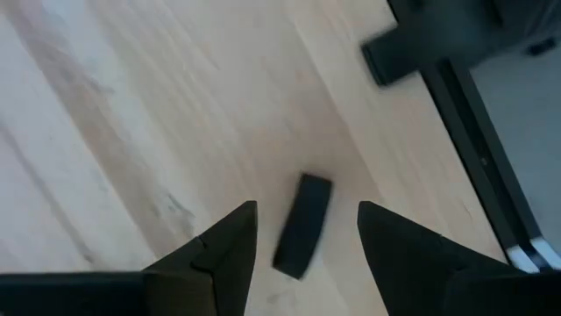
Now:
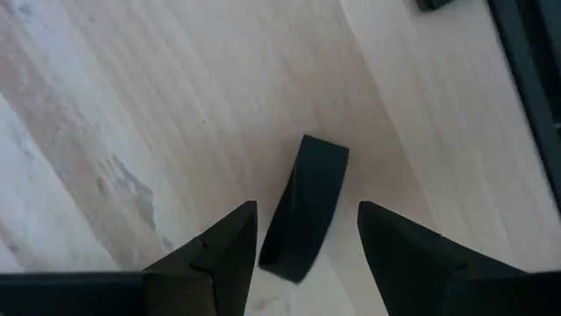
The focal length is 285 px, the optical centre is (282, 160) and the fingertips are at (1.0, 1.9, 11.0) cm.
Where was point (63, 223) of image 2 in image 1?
[126, 237]
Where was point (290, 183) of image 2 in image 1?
[293, 208]
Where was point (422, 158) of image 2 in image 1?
[387, 187]
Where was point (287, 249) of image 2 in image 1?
[289, 252]
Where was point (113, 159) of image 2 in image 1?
[166, 192]
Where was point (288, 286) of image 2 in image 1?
[294, 283]
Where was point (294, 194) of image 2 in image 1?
[295, 214]
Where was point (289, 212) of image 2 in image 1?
[292, 227]
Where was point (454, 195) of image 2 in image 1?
[413, 212]
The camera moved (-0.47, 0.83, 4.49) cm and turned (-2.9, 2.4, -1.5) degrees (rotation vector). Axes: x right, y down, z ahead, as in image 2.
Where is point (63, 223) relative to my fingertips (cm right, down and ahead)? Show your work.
Match in image 1: (126, 237)
Lens distortion: small
Without the rotation = (126, 237) rotated by (2.9, -2.4, 1.5) degrees = (110, 219)
Parallax in x = 110 - 63 = 47 px
Pixels from centre = 110 - 282 = -172 px
Depth = (focal length × move right - pixels from centre × move ahead) / parallax = (285 × (-0.47) - (-172) × 4.49) / 47 = (-133.95 - (-772.28)) / 47 = 638.33 / 47 = 13.6 cm
Right of the camera = (x - centre x) × depth / focal length = (63 - 282) × 13.6 / 285 = -10.5 cm
Down from the camera = (y - centre y) × depth / focal length = (223 - 160) × 13.6 / 285 = 3.0 cm
From the fingertips = (right, down, depth) - fingertips = (-10.5, 3.0, 13.6) - (1.0, 1.9, 11.0) = (-11.5, 1.1, 2.6) cm
If I closed now, would that point be between the fingertips? no
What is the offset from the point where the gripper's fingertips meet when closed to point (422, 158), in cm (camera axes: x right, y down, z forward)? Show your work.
Match in image 1: (387, 187)
Lens distortion: small
Without the rotation = (387, 187) rotated by (2.9, -2.4, 1.5) degrees = (373, 175)
Parallax in x = 373 - 422 = -49 px
Pixels from centre = 373 - 282 = 91 px
Depth = (focal length × move right - pixels from centre × move ahead) / parallax = (285 × (-0.47) - 91 × 4.49) / (-49) = (-133.95 - 408.59) / (-49) = -542.54 / (-49) = 11.1 cm
Right of the camera = (x - centre x) × depth / focal length = (422 - 282) × 11.1 / 285 = 5.5 cm
Down from the camera = (y - centre y) × depth / focal length = (158 - 160) × 11.1 / 285 = -0.1 cm
From the fingertips = (right, down, depth) - fingertips = (5.5, -0.1, 11.1) - (1.0, 1.9, 11.0) = (4.5, -2.0, 0.1) cm
If I closed now, would that point be between the fingertips? no
